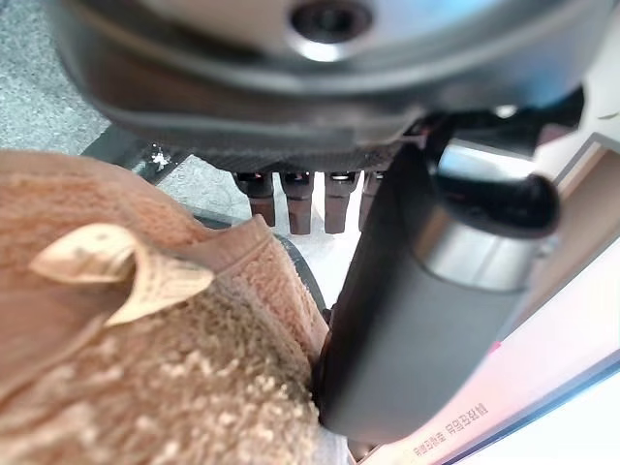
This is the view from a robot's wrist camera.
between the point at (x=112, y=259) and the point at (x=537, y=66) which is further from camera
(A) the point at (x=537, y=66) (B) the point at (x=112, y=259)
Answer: B
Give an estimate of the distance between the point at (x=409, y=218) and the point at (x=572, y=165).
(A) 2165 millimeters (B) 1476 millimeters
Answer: B
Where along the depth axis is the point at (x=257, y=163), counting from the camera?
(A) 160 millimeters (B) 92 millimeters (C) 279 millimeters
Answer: B
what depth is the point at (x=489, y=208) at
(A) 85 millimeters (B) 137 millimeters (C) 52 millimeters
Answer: C
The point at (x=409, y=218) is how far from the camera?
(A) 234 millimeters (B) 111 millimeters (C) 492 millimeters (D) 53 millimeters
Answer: D
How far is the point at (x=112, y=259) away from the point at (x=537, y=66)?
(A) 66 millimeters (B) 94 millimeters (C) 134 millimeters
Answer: B
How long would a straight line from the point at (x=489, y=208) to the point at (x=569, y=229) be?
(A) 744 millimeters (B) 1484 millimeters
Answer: B
